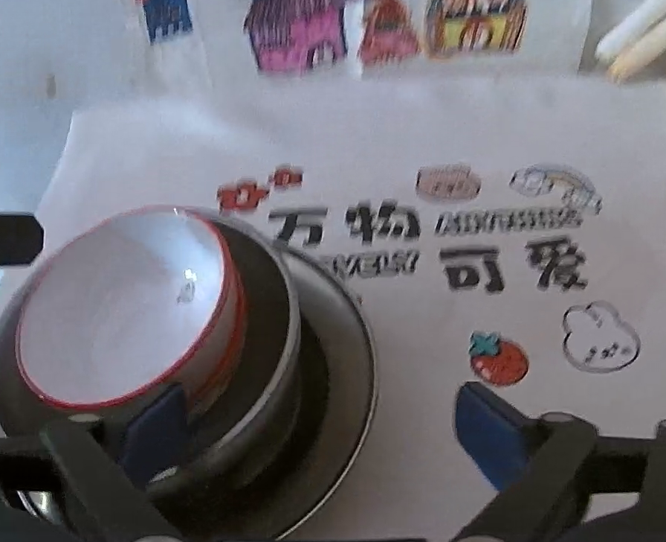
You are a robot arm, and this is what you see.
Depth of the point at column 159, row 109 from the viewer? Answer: 40.5 centimeters
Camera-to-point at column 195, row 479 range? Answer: 14.6 centimeters
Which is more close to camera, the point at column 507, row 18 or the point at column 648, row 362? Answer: the point at column 648, row 362
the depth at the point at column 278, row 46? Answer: 39.7 centimeters
